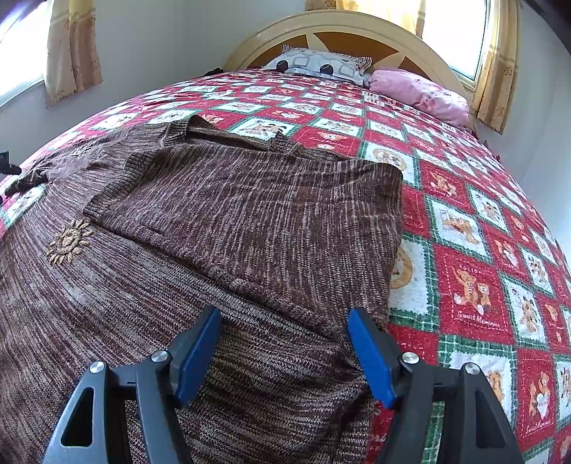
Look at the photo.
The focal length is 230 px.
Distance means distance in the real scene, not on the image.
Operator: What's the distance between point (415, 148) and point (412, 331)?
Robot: Estimated: 0.376 meters.
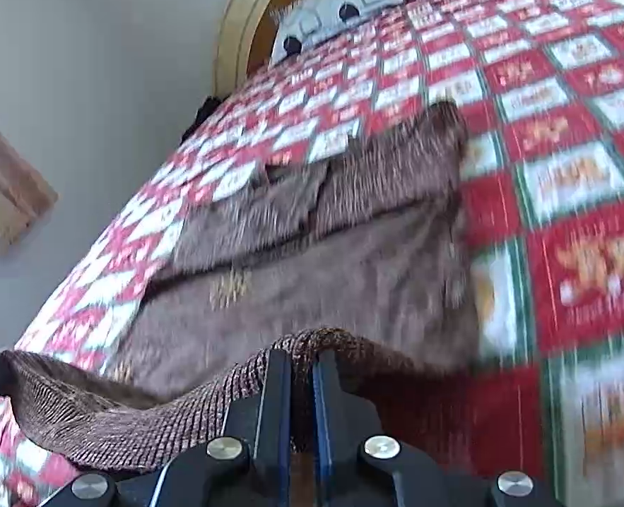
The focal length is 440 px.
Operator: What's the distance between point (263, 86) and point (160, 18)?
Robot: Estimated: 1.040 meters.
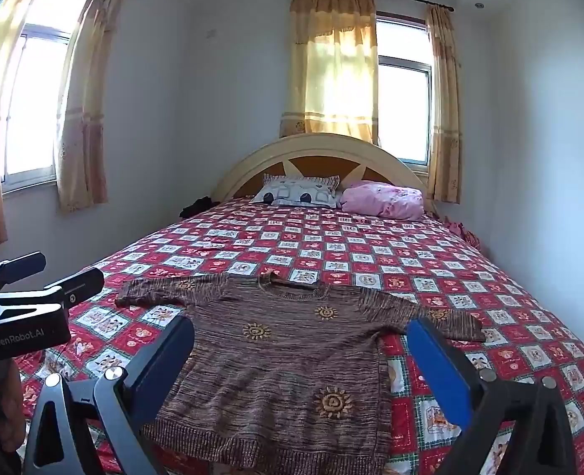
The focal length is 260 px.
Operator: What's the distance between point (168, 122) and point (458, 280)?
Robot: Estimated: 2.431 meters.
